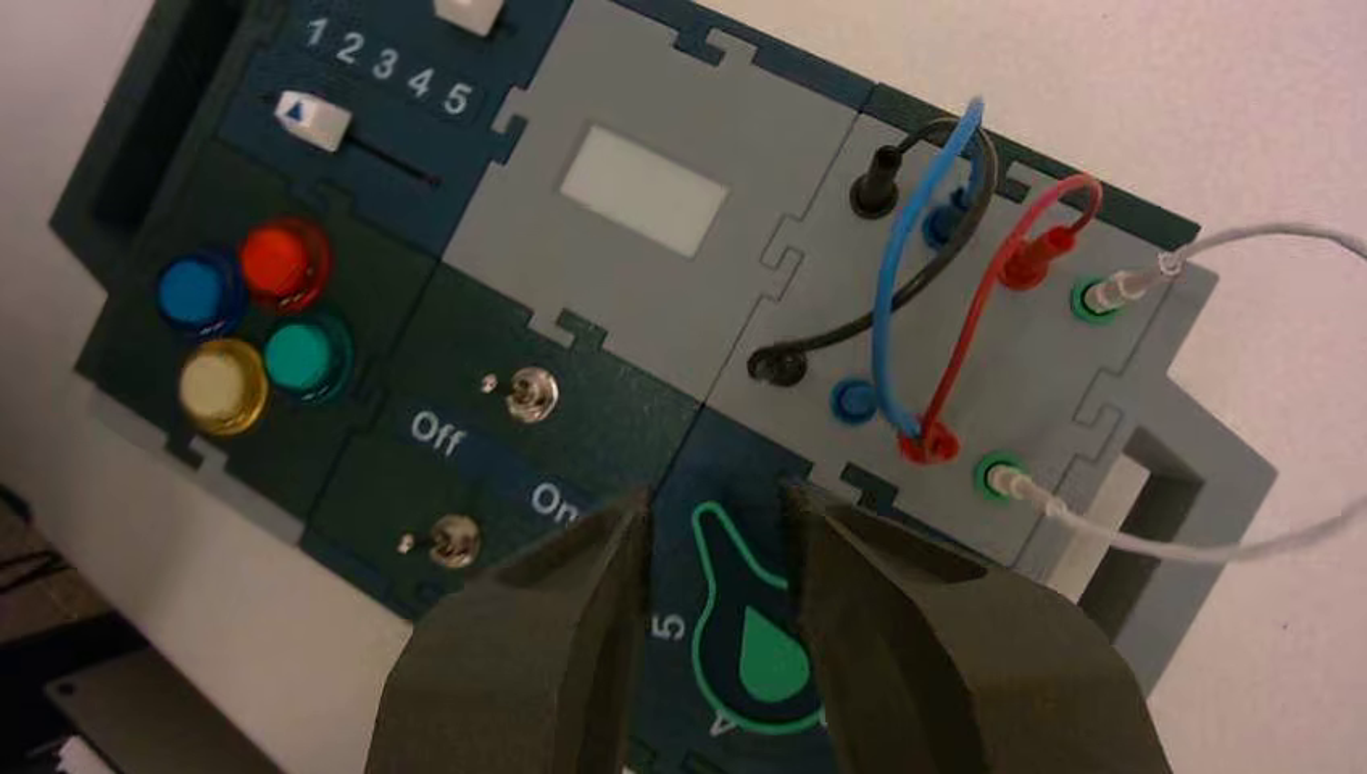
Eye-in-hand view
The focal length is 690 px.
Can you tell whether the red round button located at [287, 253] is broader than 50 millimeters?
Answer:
No
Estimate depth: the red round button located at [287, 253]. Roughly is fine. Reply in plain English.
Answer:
Along the camera's viewing axis, the red round button located at [287, 253] is 224 millimeters out.
